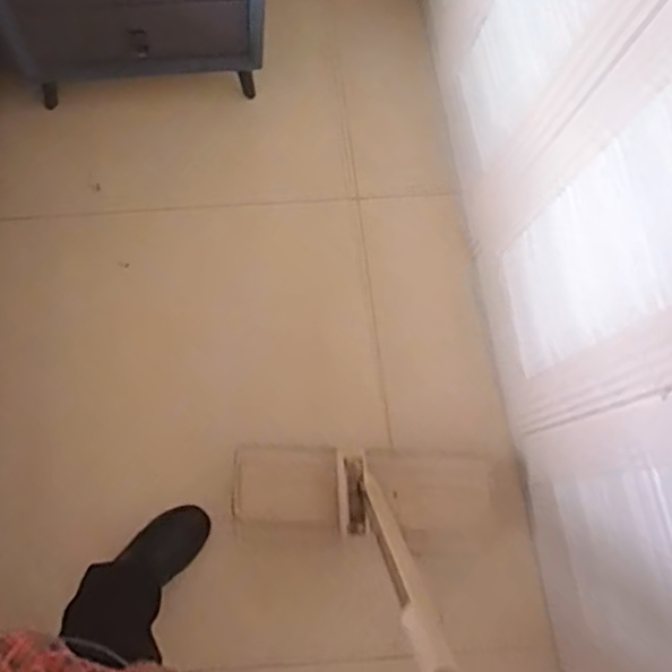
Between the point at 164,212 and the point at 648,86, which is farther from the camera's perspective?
the point at 164,212

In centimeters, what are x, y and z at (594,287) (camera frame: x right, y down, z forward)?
(32.4, -6.6, 95.2)

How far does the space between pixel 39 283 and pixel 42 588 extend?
1.782ft

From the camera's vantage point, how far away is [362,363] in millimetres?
1369

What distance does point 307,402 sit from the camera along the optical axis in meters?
1.36

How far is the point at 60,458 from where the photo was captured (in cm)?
130.3

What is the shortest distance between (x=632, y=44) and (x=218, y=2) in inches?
26.22

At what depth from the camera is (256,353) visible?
4.529 feet

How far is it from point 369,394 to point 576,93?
0.65 m

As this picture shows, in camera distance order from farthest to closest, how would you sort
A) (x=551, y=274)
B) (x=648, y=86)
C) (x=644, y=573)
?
(x=551, y=274) > (x=644, y=573) > (x=648, y=86)

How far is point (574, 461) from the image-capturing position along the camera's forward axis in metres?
1.05

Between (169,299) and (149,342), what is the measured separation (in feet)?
0.30

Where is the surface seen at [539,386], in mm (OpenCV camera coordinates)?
(299, 69, 1137)

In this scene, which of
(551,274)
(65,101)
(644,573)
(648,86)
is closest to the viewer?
(648,86)

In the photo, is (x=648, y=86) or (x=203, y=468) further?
(x=203, y=468)

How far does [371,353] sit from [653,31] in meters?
0.76

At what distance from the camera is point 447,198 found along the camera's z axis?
1423mm

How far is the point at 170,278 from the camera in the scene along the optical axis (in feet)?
4.50

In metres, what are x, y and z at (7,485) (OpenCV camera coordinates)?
(-0.598, 0.271, 1.277)

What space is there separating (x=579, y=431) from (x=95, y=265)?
894 millimetres

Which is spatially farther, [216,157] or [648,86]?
[216,157]

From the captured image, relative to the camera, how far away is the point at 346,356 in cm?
137.5

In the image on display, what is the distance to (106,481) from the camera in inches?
51.76
